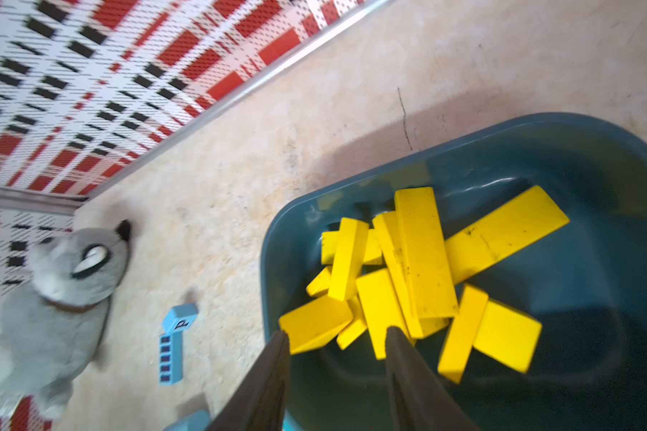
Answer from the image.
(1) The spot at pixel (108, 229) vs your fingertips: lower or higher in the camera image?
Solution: higher
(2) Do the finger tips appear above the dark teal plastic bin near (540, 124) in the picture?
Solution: no
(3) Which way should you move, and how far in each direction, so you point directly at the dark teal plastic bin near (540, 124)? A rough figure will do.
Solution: 11 centimetres right / 7 centimetres up
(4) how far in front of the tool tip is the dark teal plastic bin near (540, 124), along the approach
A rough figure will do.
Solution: 8 centimetres
